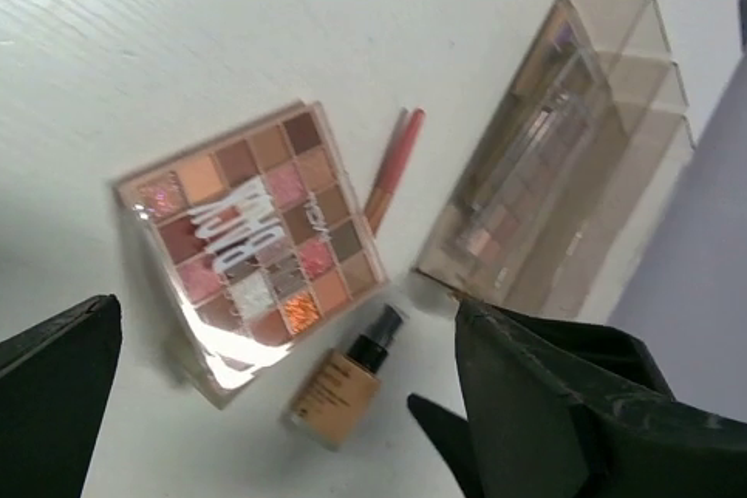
[request] Toward which side of the picture must the beige bottle be pushed to come into line with the gripper?
[reply] Left
[request] Is the gripper's fingertip position past the eyeshadow palette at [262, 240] after moving 20 centimetres forward?
[reply] Yep
[request] Image-space vertical direction needed to move the beige bottle onto the eyeshadow palette: up or down?
[reply] Up
